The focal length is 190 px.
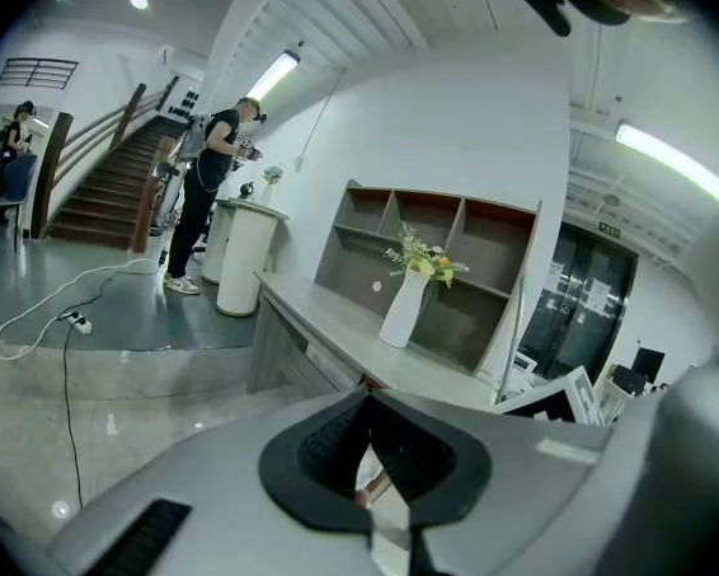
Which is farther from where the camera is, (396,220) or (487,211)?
(396,220)

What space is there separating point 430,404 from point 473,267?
2.311 feet

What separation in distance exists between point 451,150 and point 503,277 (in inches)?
25.10

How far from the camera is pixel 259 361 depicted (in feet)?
3.02

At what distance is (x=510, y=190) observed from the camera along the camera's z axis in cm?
58.8

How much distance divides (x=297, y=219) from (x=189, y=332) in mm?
1105

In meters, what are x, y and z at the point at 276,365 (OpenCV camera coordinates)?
(-0.481, 0.445, 1.004)

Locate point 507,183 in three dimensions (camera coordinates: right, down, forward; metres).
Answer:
(0.580, -0.418, 0.592)

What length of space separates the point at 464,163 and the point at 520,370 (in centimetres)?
92.3

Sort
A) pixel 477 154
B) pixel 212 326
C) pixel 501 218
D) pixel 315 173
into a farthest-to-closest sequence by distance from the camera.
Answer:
1. pixel 315 173
2. pixel 212 326
3. pixel 477 154
4. pixel 501 218

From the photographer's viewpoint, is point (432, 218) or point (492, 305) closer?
point (492, 305)

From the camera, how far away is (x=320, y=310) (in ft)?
2.12

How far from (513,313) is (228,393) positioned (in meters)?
1.42

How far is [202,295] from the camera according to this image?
4.157 feet

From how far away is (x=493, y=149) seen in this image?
622 millimetres

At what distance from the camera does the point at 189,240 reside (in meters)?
1.11

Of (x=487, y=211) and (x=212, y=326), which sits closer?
(x=487, y=211)

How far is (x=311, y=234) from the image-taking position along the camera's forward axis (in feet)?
4.36

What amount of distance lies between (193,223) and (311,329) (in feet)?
4.18

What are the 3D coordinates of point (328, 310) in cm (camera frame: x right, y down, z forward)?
(-11.1, 8.2, 67.5)

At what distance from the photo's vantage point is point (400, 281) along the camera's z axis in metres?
0.85

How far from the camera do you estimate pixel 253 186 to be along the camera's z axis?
229.2 centimetres

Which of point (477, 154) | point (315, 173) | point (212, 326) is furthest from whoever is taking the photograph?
point (315, 173)
